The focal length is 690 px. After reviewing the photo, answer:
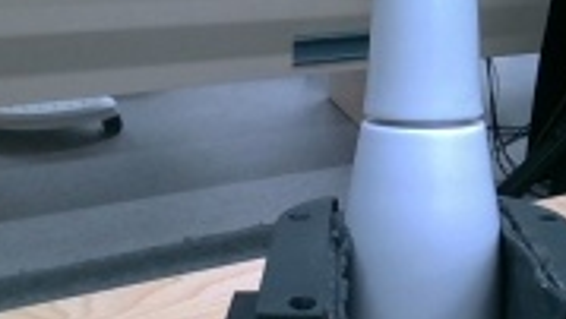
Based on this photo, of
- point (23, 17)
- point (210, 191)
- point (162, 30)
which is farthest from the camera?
point (210, 191)

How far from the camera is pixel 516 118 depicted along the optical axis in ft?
6.195

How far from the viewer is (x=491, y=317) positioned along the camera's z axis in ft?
0.305

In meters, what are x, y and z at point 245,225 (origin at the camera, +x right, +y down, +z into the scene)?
(-0.078, 0.144, 1.478)

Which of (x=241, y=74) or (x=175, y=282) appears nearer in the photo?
(x=175, y=282)

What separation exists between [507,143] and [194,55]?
2.890 feet

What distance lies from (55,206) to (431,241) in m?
1.527

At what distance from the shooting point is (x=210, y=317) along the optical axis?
1.360ft

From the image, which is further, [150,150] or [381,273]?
[150,150]

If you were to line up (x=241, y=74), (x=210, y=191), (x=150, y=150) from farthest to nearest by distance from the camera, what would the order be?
(x=150, y=150) → (x=210, y=191) → (x=241, y=74)

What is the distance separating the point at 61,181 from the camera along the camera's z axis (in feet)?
5.323

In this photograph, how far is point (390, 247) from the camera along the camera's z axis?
9.1 cm

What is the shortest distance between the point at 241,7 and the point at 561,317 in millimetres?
1331

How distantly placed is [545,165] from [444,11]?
1.457m

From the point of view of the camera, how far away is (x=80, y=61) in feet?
4.288

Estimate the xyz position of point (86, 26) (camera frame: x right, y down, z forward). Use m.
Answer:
(-0.345, -0.233, 1.282)

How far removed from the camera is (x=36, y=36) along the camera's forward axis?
4.130 ft

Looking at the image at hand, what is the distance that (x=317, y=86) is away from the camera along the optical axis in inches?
85.23

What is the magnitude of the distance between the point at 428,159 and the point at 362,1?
140.4 cm

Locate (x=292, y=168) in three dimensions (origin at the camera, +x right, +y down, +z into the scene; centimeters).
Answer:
(2.7, 2.6, 170.4)

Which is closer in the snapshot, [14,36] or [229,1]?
[14,36]

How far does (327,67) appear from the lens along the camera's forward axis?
4.899 ft

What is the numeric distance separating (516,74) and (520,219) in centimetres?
206.0
